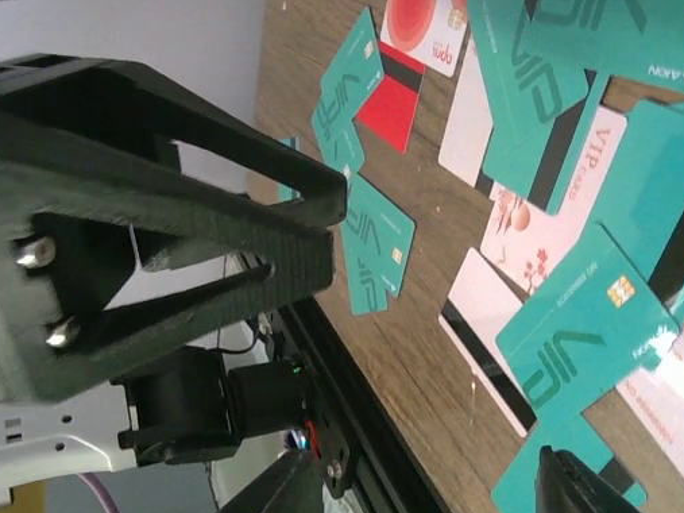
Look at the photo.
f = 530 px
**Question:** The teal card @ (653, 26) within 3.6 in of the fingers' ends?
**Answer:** No.

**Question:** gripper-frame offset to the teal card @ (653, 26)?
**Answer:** Right 3.0 in; up 3.1 in; forward 5.2 in.

